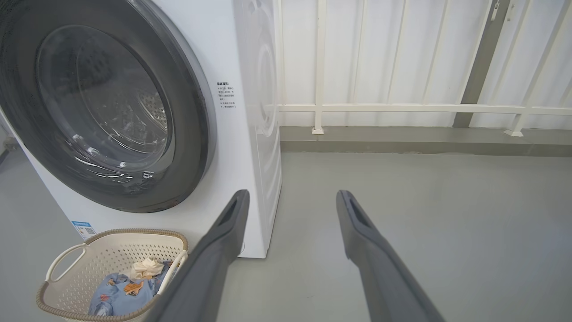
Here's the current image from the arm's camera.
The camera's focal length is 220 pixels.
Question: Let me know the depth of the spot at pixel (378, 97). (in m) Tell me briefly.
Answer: About 1.201 m.

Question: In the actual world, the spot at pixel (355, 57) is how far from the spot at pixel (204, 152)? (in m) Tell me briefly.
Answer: 1.015 m or so.

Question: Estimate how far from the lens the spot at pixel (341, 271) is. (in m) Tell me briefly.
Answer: Depth: 0.589 m.

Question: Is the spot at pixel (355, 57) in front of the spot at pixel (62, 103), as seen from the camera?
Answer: No

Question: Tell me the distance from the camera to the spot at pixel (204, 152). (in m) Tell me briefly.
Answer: 0.406 m from the camera.

